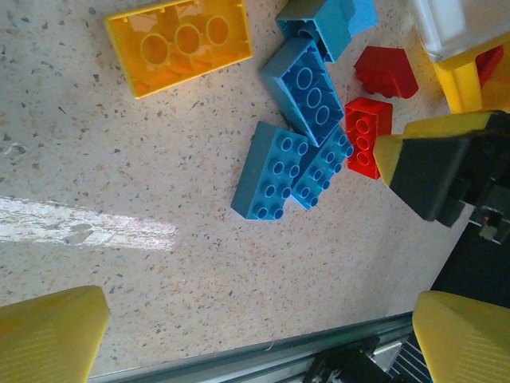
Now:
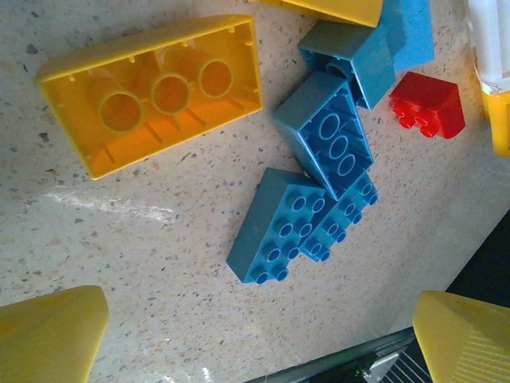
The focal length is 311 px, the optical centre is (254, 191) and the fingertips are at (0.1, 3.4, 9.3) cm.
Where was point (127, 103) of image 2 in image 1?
[158, 44]
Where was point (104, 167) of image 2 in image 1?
[144, 90]
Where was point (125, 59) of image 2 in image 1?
[158, 10]
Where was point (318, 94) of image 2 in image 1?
[293, 52]
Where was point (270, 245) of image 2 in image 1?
[266, 182]
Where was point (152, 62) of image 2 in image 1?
[175, 16]
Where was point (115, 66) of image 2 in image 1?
[150, 17]
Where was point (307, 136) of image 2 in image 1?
[288, 85]
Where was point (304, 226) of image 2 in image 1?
[293, 166]
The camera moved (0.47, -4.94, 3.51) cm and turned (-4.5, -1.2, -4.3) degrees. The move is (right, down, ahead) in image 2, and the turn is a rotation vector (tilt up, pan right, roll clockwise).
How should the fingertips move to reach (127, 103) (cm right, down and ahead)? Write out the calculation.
Same point in image 1: (158, 44)
Lens distortion: small
Corrected for the turn = (158, 44) rotated by (4.5, 1.2, 4.3) degrees = (174, 7)
Disparity in y = 7 − 103 = -96 px
Pixels from centre = 7 − 191 = -184 px
Depth = (focal length × move down − pixels from centre × move ahead) / disparity = (311 × (-4.94) − (-184) × 3.51) / (-96) = (-1536.34 − (-645.84)) / (-96) = -890.5 / (-96) = 9.3 cm
Right of the camera = (x − centre x) × depth / focal length = (127 − 254) × 9.3 / 311 = -3.8 cm
Down from the camera = (y − centre y) × depth / focal length = (103 − 191) × 9.3 / 311 = -2.6 cm
Offset = (right, down, depth) − fingertips = (-3.8, -2.6, 9.3) − (0.1, 3.4, 9.3) = (-3.9, -6.0, 0.0) cm
If I closed now, would that point be between the fingertips? no
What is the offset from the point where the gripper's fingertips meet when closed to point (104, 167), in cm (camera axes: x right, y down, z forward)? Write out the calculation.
Same point in image 1: (144, 90)
Lens distortion: small
Corrected for the turn = (144, 90) rotated by (4.5, 1.2, 4.3) degrees = (157, 55)
Disparity in y = 55 − 167 = -112 px
Pixels from centre = 55 − 191 = -136 px
Depth = (focal length × move down − pixels from centre × move ahead) / disparity = (311 × (-4.94) − (-136) × 3.51) / (-112) = (-1536.34 − (-477.36)) / (-112) = -1058.98 / (-112) = 9.5 cm
Right of the camera = (x − centre x) × depth / focal length = (104 − 254) × 9.5 / 311 = -4.6 cm
Down from the camera = (y − centre y) × depth / focal length = (167 − 191) × 9.5 / 311 = -0.7 cm
Offset = (right, down, depth) − fingertips = (-4.6, -0.7, 9.5) − (0.1, 3.4, 9.3) = (-4.7, -4.1, 0.2) cm
If I closed now, would that point be between the fingertips? no
